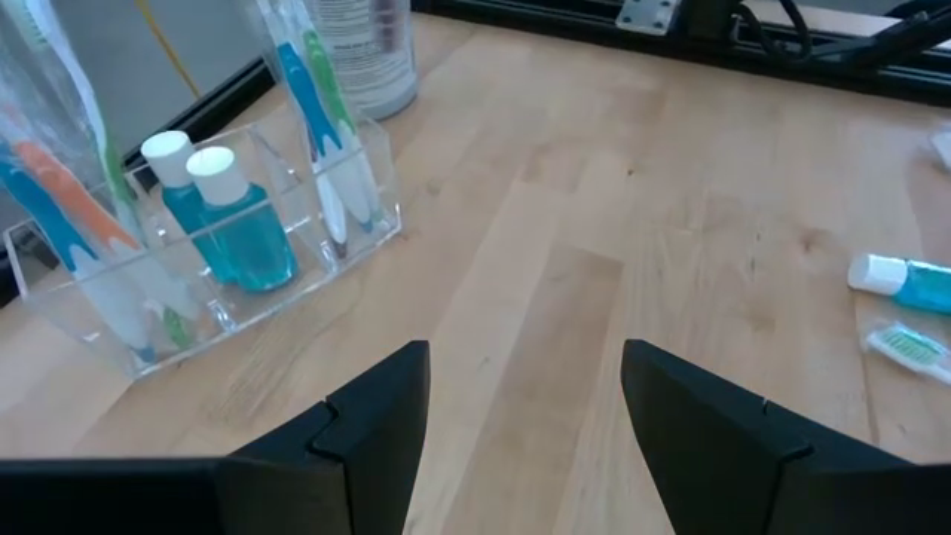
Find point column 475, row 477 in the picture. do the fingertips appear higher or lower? higher
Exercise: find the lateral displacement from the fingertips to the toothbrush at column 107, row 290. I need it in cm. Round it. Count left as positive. +18
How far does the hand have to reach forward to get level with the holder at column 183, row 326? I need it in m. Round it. 0.13
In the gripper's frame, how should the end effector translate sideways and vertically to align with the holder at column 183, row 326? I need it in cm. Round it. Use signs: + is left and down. [+17, +6]
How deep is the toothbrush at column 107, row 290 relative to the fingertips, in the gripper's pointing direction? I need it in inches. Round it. 4
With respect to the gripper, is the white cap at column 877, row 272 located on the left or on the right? right
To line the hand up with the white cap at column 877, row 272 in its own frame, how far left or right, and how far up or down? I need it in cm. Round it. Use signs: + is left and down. [-23, +4]
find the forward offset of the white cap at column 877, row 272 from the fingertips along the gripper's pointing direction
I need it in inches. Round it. 7
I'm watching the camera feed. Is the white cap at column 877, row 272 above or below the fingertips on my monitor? above
